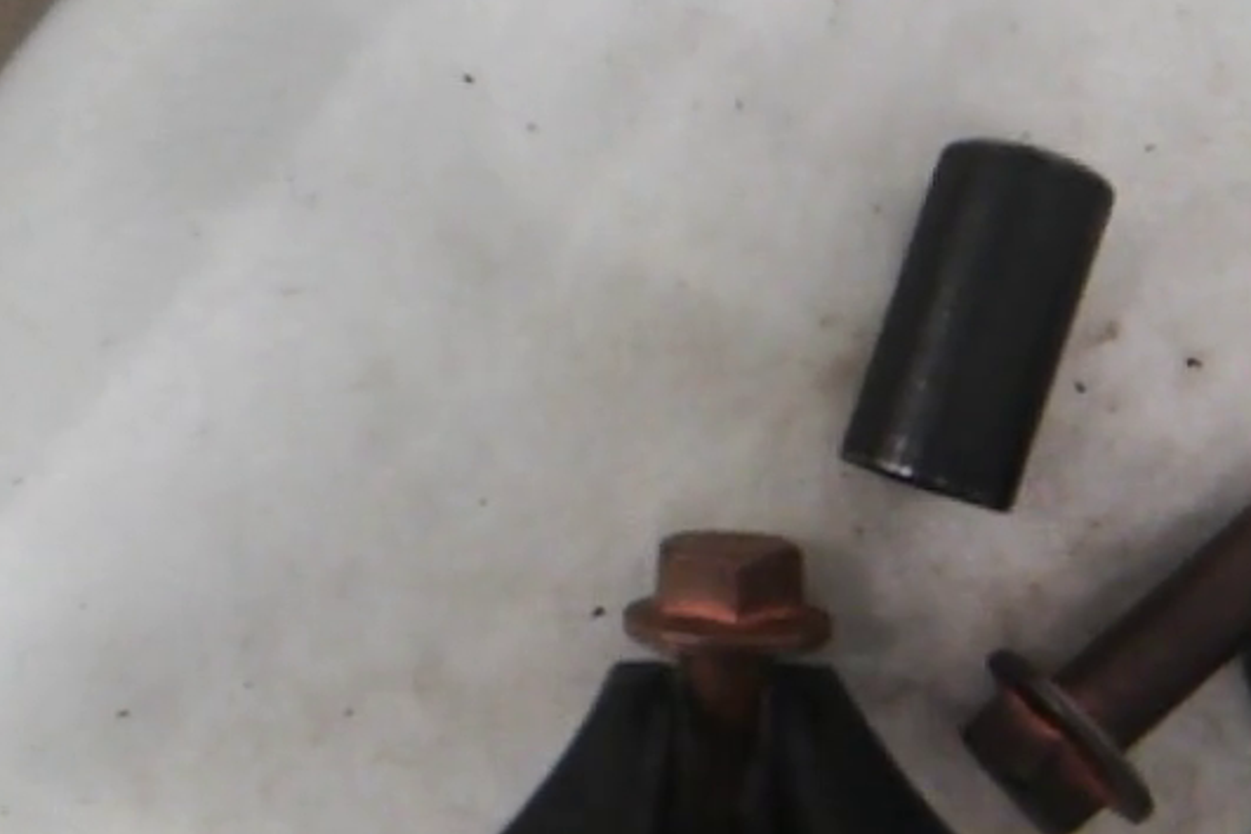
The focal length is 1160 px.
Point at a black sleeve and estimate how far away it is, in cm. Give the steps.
Pixel: (978, 326)
Opposite edges: (922, 489), (1036, 150)
Size in pixels = sqrt((1036 - 922)^2 + (489 - 150)^2) = 358 px
Real size ≈ 3.8 cm
Depth = focal length * real size / size in pixels = 1160 * 3.8 / 358 = 12.3 cm
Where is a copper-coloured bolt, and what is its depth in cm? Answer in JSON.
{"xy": [722, 601], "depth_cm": 11.6}
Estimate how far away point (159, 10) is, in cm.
13.8
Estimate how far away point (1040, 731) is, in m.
0.124
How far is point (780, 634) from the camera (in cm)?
11.5
